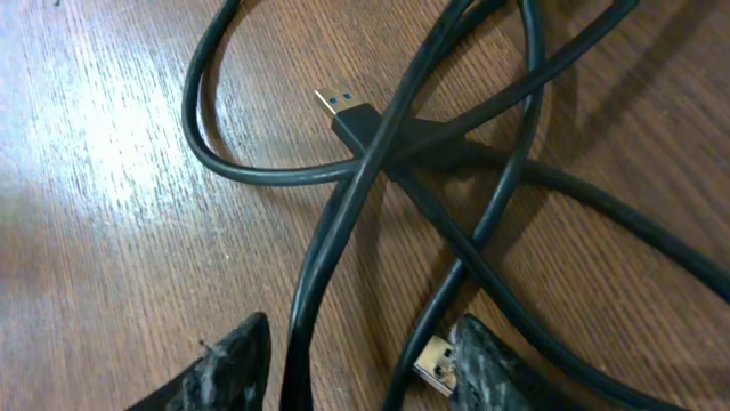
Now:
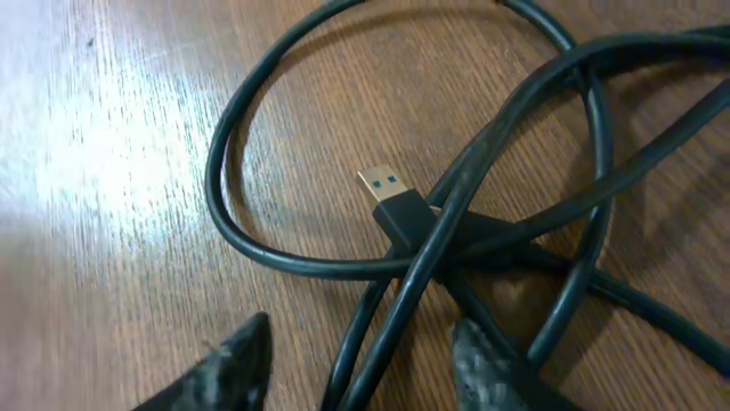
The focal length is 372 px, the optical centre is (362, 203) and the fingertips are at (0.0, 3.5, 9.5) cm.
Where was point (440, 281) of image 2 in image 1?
[394, 179]
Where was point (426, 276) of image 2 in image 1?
[374, 169]
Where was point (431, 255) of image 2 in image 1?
[378, 150]
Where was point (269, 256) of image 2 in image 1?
[243, 172]
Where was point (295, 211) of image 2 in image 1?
[267, 139]
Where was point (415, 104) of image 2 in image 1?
[370, 31]
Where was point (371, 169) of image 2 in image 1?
[328, 89]
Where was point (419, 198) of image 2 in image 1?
[375, 112]
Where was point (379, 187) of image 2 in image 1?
[335, 103]
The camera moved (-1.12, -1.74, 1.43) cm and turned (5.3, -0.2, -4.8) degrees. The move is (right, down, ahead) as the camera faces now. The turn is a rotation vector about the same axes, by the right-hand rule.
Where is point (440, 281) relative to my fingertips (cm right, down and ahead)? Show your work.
Same point in image 1: (394, 179)
Lens distortion: small
With the camera's turn undone = (394, 179) rotated by (-5.3, 0.2, 4.8) degrees = (396, 216)
Parallax in y = 216 − 281 = -65 px
Pixels from centre = 216 − 203 = 13 px
Depth = (focal length × move down − pixels from centre × move ahead) ÷ parallax = (372 × (-1.74) − 13 × 1.43) ÷ (-65) = (-647.28 − 18.59) ÷ (-65) = -665.87 ÷ (-65) = 10.2 cm
Right of the camera = (x − centre x) × depth ÷ focal length = (440 − 362) × 10.2 ÷ 372 = 2.1 cm
Down from the camera = (y − centre y) × depth ÷ focal length = (281 − 203) × 10.2 ÷ 372 = 2.1 cm
Offset = (right, down, depth) − fingertips = (2.1, 2.1, 10.2) − (0.0, 3.5, 9.5) = (2.1, -1.4, 0.7) cm
Would the fingertips close on that exact spot? maybe
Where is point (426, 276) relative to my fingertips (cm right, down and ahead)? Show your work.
Same point in image 1: (374, 169)
Lens distortion: small
With the camera's turn undone = (374, 169) rotated by (-5.3, 0.2, 4.8) degrees = (377, 205)
Parallax in y = 205 − 276 = -71 px
Pixels from centre = 205 − 203 = 2 px
Depth = (focal length × move down − pixels from centre × move ahead) ÷ parallax = (372 × (-1.74) − 2 × 1.43) ÷ (-71) = (-647.28 − 2.86) ÷ (-71) = -650.14 ÷ (-71) = 9.2 cm
Right of the camera = (x − centre x) × depth ÷ focal length = (426 − 362) × 9.2 ÷ 372 = 1.6 cm
Down from the camera = (y − centre y) × depth ÷ focal length = (276 − 203) × 9.2 ÷ 372 = 1.8 cm
Offset = (right, down, depth) − fingertips = (1.6, 1.8, 9.2) − (0.0, 3.5, 9.5) = (1.6, -1.7, -0.3) cm
Would the fingertips close on that exact spot? maybe
